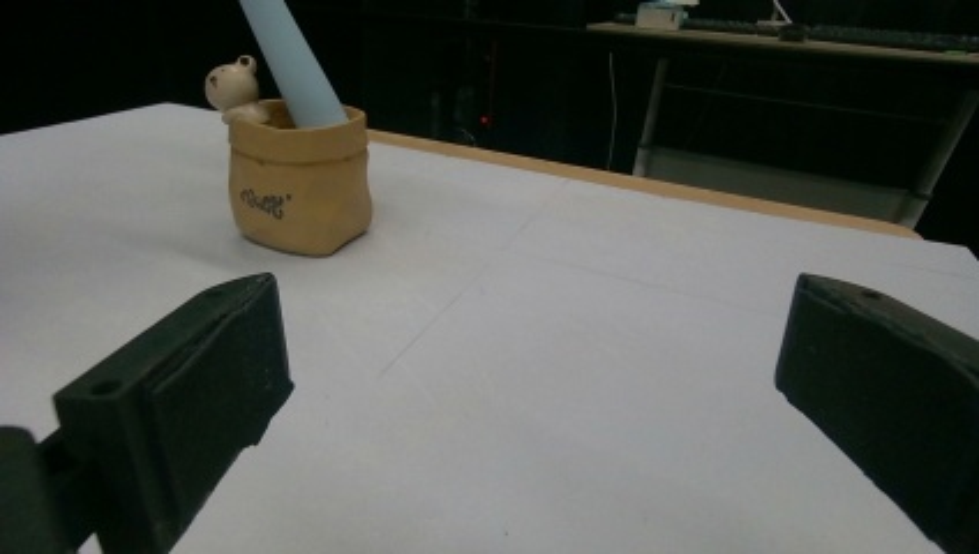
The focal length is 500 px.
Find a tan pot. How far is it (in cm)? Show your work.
Location: (296, 181)
Edge pixels: (229, 177), (365, 177)
Size in pixels = 365 - 229 = 136 px
Physical size ≈ 7.8 cm
Depth = focal length · physical size / size in pixels = 500 · 7.8 / 136 = 28.7 cm
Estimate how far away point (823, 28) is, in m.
1.206
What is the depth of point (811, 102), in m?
1.406
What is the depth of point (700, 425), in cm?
19.6
